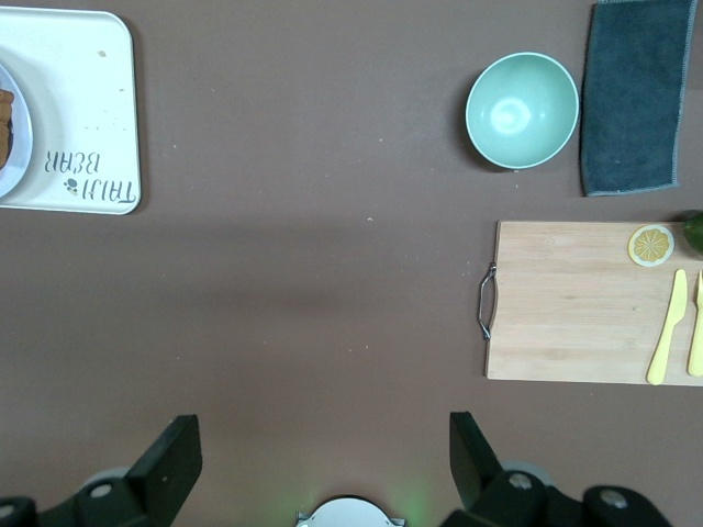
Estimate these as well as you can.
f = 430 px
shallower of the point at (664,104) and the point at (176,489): the point at (176,489)
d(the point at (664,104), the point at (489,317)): 0.357 metres
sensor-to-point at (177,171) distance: 0.604 metres
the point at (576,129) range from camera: 0.562 metres
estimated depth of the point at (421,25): 0.542 metres
